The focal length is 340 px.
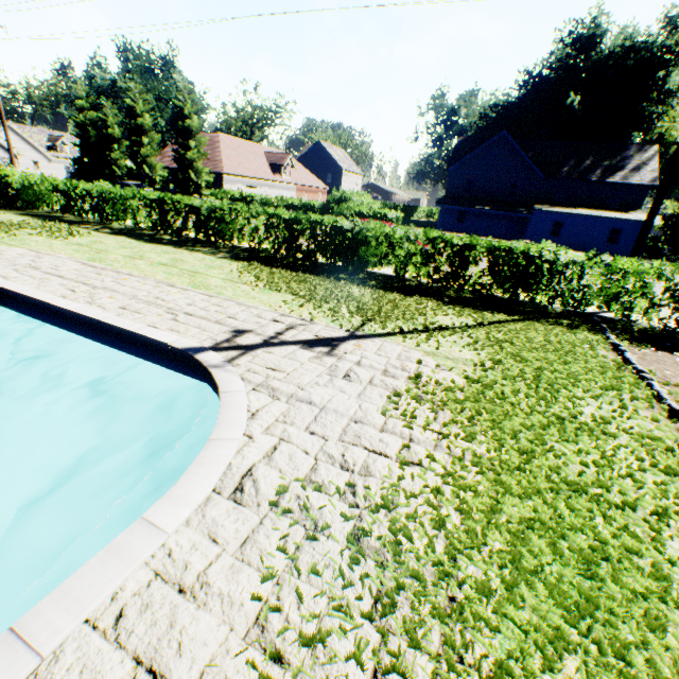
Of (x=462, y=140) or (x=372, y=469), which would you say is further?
(x=462, y=140)

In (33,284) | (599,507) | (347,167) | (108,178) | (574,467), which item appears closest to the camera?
(599,507)

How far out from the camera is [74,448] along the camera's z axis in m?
7.25

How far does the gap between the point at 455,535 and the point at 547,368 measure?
179 inches

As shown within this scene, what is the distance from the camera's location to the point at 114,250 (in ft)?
37.9

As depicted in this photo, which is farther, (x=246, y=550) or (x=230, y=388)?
(x=230, y=388)

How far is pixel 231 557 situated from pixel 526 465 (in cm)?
316

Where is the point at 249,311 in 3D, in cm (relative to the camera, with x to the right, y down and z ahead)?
(-196, -61, 743)

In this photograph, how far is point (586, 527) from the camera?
3027mm

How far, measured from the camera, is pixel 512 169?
128 ft

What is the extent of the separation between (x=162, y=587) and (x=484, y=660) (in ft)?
6.90

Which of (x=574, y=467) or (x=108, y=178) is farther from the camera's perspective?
(x=108, y=178)

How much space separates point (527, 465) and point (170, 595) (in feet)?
11.7

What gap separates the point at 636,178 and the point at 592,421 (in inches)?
1757

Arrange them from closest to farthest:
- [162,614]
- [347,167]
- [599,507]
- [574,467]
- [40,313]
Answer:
1. [162,614]
2. [599,507]
3. [574,467]
4. [40,313]
5. [347,167]

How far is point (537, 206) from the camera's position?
118 ft

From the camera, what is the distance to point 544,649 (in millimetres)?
2139

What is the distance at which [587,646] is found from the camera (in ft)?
7.11

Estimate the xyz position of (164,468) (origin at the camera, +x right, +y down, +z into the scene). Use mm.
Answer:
(-3512, 2594, 6832)

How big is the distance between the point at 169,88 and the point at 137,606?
51508 millimetres

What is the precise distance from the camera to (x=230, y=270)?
10.8 meters

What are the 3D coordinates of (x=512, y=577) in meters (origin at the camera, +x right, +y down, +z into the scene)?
(1.30, 1.79, 2.55)

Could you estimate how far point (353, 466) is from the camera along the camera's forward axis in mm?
3480
